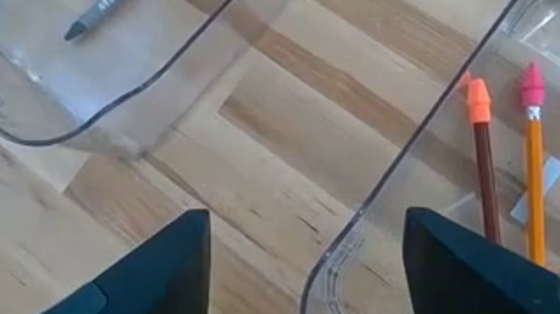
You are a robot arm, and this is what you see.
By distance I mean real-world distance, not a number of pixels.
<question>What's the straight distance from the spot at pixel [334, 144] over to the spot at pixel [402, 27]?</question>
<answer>~3.2 inches</answer>
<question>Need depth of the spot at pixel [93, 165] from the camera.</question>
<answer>~13.0 inches</answer>
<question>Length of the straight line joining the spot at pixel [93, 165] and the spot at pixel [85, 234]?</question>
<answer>~1.6 inches</answer>
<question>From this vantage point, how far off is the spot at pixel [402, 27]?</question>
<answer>~13.2 inches</answer>
